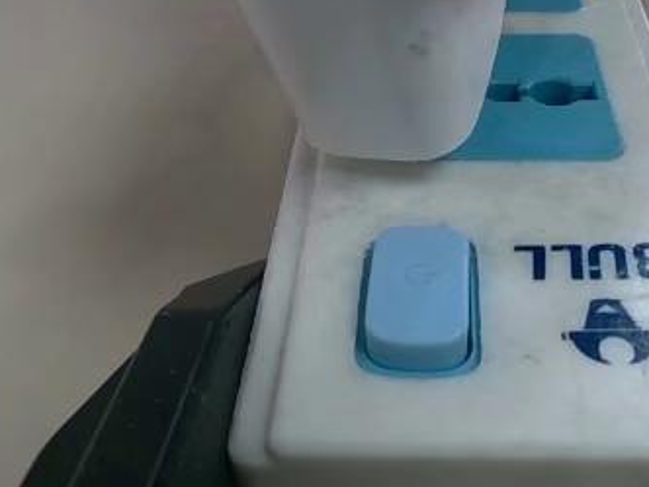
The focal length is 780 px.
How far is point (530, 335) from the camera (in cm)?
8.0
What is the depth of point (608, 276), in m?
0.086
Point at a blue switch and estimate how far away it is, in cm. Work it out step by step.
Position in the image: (417, 319)
Endpoints: (362, 301), (475, 301)
Size in pixels = 475 − 362 = 113 px
Physical size ≈ 1.2 cm
Depth = focal length × physical size ÷ size in pixels = 780 × 1.2 ÷ 113 = 8.3 cm
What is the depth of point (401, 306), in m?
0.080
